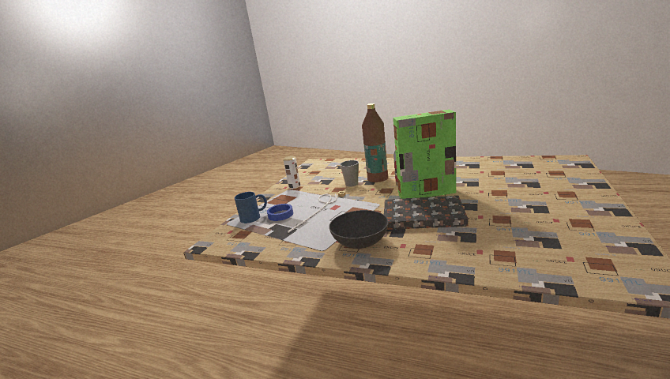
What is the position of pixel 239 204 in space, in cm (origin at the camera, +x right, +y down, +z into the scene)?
(-32.9, 5.1, 123.3)

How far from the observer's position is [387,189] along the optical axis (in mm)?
1375

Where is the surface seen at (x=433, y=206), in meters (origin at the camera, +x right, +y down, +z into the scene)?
(0.312, 0.054, 1.131)

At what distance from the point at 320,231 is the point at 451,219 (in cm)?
39.8

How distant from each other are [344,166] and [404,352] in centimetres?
76.4

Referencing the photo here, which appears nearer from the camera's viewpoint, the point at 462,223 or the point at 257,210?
the point at 462,223

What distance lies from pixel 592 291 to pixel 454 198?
48.9cm

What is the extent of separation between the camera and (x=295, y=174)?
4.909ft

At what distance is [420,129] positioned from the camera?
117.3 centimetres

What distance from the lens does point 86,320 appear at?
72.83 inches

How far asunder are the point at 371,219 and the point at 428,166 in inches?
11.96

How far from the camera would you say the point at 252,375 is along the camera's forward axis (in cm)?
138.7

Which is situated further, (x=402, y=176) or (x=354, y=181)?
(x=354, y=181)

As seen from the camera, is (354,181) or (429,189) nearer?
(429,189)

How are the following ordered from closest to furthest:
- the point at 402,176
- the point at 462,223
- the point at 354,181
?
1. the point at 462,223
2. the point at 402,176
3. the point at 354,181

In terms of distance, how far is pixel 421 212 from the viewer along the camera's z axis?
3.614 ft

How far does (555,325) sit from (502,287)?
2.882 feet

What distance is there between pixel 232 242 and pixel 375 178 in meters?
0.624

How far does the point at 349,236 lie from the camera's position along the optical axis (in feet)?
3.500

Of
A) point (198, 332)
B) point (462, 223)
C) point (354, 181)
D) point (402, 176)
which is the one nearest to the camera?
point (462, 223)

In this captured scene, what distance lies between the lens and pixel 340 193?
1366 millimetres

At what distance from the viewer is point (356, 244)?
956 millimetres

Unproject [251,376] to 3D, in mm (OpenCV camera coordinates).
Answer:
(-324, 725, 1384)
